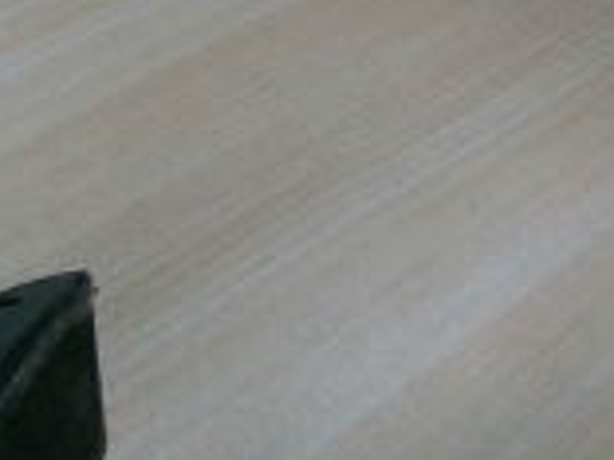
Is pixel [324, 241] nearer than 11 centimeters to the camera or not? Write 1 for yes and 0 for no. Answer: 0
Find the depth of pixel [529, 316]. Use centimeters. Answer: Depth: 14 centimeters.
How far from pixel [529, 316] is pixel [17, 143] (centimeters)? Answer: Around 10 centimeters, point to point.
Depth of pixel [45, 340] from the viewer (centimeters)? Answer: The depth is 8 centimeters.
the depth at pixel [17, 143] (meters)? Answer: I'd estimate 0.16 meters.
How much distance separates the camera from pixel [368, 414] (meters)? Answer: Maybe 0.13 meters.
